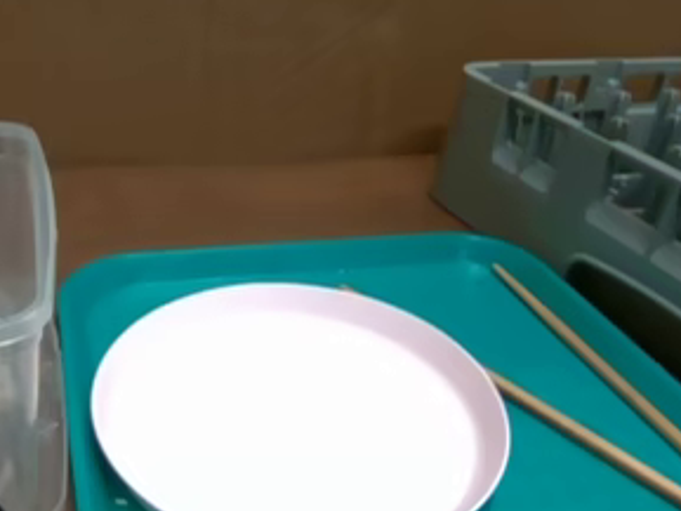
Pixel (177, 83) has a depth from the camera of 59cm.
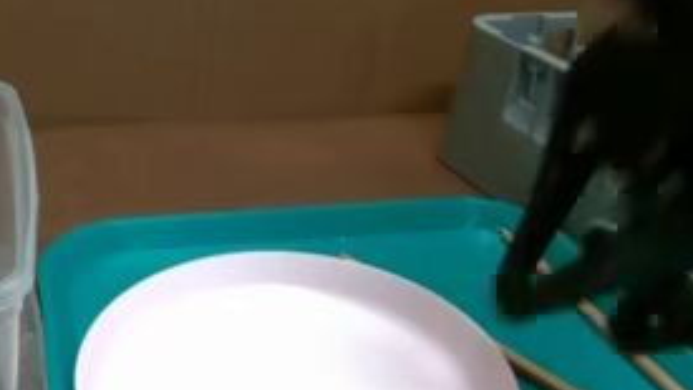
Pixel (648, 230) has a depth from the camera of 23cm.
